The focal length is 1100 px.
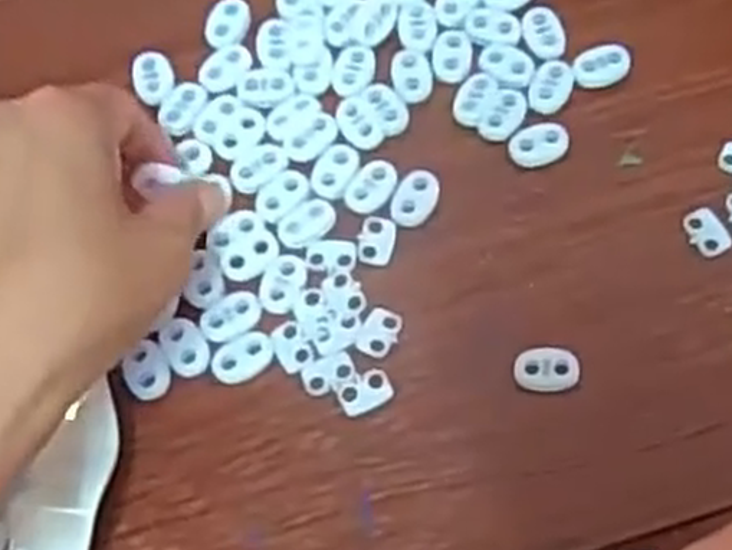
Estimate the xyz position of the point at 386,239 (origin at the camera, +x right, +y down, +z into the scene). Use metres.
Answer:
(0.009, -0.013, 0.416)

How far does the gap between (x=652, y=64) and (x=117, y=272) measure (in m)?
0.22

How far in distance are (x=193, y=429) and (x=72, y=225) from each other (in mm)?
97

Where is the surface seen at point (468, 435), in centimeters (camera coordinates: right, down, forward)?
(3.6, 5.7, 38.3)

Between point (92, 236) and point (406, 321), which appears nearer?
point (92, 236)

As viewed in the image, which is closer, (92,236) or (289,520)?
(92,236)

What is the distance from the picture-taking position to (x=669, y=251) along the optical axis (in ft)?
1.31

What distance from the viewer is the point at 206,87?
1.478ft

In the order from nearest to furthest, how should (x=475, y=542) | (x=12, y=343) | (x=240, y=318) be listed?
(x=12, y=343), (x=475, y=542), (x=240, y=318)

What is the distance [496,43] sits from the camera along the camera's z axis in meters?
0.44

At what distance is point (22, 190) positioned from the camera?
340mm

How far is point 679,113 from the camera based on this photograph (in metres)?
0.42

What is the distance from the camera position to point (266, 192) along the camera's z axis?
0.43 metres

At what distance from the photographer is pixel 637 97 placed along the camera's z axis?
427 millimetres

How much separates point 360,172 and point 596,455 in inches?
5.51

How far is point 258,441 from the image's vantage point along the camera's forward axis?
0.40m

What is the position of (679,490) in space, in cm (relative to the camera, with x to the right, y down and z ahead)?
(10.8, 7.4, 36.4)

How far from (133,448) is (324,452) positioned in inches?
2.67

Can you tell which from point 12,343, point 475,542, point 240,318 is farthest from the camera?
point 240,318

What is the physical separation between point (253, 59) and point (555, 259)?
0.15m

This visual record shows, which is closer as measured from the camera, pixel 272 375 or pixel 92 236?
pixel 92 236

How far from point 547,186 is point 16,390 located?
0.677 feet

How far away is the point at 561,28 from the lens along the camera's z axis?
0.44m
